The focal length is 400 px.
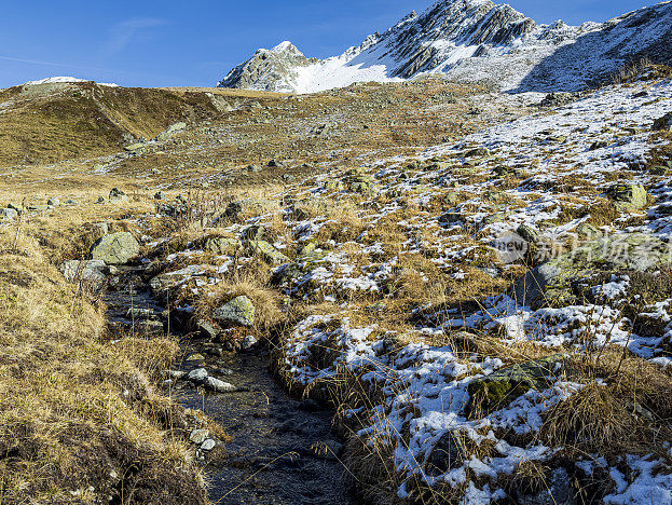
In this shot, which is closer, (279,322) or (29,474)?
(29,474)

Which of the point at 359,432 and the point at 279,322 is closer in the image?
the point at 359,432

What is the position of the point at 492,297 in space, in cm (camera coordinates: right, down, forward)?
(359, 103, 968)

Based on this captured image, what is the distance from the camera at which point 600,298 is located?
7800 mm

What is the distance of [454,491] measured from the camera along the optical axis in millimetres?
4869

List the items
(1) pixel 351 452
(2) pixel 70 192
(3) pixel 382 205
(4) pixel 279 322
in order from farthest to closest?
(2) pixel 70 192 > (3) pixel 382 205 > (4) pixel 279 322 > (1) pixel 351 452

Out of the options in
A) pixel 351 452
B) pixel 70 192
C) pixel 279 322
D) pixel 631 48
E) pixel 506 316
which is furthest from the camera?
pixel 631 48

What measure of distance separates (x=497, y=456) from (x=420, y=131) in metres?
39.3

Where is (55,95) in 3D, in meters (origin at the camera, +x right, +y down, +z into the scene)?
(-47.89, -26.79, 64.09)

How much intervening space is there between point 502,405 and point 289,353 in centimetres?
503

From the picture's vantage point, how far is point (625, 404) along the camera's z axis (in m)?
5.02

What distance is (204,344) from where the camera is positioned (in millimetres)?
10406

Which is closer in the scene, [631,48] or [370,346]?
[370,346]

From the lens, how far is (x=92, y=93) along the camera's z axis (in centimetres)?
6638

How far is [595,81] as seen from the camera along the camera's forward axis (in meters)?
53.1

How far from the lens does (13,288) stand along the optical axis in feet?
30.9

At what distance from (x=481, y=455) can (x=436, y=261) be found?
7.72 m

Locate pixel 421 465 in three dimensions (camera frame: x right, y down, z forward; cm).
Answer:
(107, 274, 532)

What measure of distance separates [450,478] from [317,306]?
20.4ft

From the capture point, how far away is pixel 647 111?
75.4 feet

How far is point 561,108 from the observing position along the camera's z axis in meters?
32.5

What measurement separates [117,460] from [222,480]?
1.65 meters

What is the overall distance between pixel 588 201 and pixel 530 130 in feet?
48.7
